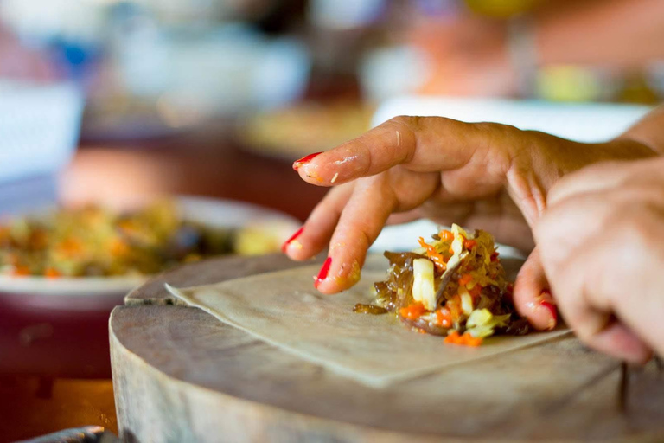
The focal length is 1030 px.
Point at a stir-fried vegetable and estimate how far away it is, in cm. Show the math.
Location: (456, 294)
Edge pixels: (388, 272), (526, 322)
Apparent size = √((526 - 388)² + (322 - 272)²) = 147 px
True size ≈ 6.8 cm
Depth = focal length × true size / apparent size = 1030 × 6.8 / 147 = 47.6 cm
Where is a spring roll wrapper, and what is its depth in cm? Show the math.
Location: (340, 328)
Edge pixels: (167, 286), (568, 331)
Apparent size = √((568 - 167)² + (331 - 286)²) = 404 px
True size ≈ 18.1 cm
Depth = focal length × true size / apparent size = 1030 × 18.1 / 404 = 46.1 cm
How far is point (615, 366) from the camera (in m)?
0.43
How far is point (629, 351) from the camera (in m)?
0.42
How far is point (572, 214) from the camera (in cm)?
40.8
